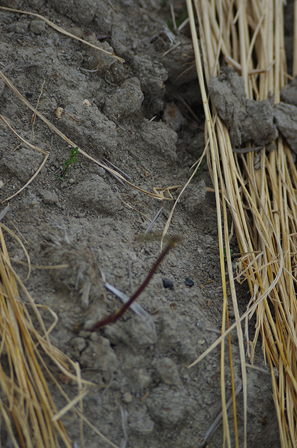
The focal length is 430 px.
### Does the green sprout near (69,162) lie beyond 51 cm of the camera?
Nope

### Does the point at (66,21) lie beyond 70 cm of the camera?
Nope

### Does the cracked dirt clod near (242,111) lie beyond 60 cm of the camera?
Nope

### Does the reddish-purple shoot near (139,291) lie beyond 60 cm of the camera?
Nope

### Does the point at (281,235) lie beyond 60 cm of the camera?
Nope

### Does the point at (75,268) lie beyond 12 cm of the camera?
Yep

